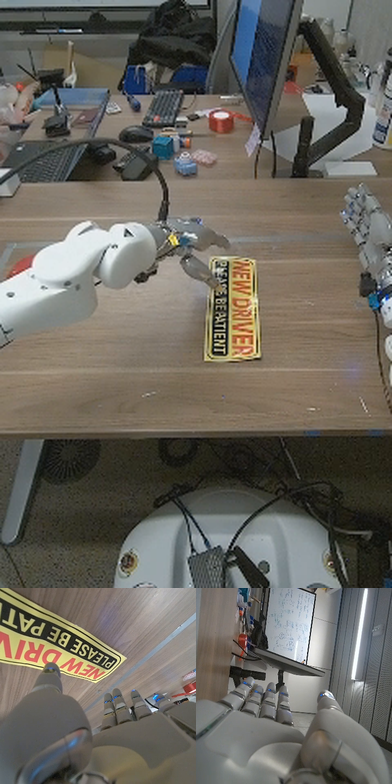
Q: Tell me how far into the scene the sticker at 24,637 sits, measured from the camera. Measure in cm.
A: 16.5
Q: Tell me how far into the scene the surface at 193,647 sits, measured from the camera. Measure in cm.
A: 30.8
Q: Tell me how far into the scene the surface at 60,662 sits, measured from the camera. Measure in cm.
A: 22.0
